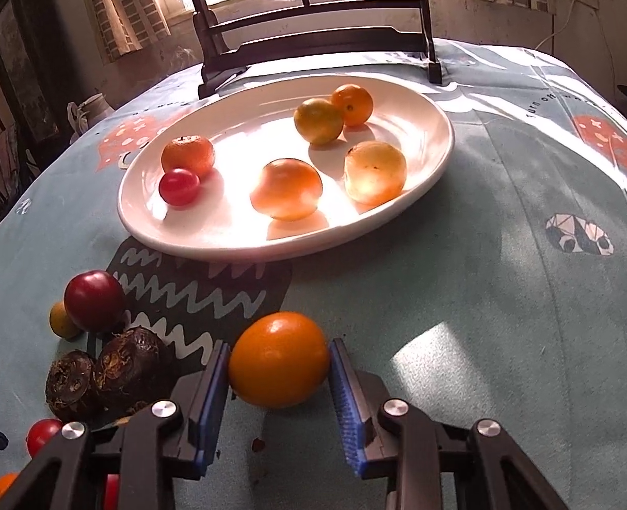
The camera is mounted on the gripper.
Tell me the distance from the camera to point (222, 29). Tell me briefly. It's roughly 40 cm from the lens.
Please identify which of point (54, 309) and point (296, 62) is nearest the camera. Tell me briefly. Looks like point (54, 309).
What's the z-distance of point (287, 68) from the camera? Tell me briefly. Its depth is about 45 cm.
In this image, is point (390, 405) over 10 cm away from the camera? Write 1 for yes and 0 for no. 0
